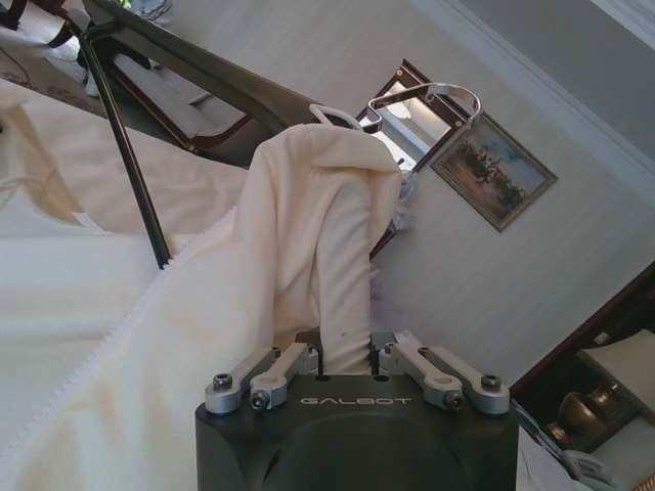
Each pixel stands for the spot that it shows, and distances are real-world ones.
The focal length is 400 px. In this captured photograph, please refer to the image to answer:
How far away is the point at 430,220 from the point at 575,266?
1185 mm

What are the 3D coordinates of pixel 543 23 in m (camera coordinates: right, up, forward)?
(1.469, 1.499, 2.648)

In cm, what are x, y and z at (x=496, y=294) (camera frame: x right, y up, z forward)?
(142.9, -38.3, 329.1)

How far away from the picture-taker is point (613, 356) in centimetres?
195.5

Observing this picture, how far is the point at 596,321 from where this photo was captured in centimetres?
304.4

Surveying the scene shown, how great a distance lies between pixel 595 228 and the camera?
10.234 ft

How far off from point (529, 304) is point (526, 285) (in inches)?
6.01

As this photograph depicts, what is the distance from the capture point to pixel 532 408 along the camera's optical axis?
3.099 meters

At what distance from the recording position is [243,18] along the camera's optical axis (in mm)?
3619

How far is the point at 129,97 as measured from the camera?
3456mm

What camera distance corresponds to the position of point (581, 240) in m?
3.142

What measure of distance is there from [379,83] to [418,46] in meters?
0.429

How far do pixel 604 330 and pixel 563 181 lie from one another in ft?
3.902

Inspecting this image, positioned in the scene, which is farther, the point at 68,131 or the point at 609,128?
the point at 609,128

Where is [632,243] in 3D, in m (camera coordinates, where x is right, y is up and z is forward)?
(2.391, 0.028, 3.068)

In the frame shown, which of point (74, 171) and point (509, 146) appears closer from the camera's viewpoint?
point (74, 171)

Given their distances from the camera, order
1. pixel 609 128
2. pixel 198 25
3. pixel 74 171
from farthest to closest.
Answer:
pixel 198 25 → pixel 609 128 → pixel 74 171

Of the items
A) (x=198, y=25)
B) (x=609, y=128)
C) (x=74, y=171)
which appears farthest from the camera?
(x=198, y=25)

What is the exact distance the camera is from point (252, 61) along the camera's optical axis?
3616 mm

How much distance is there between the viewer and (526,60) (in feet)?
10.222

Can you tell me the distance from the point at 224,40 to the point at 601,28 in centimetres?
292.8

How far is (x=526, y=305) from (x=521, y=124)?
4.805ft

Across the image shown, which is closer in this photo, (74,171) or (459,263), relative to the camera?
(74,171)
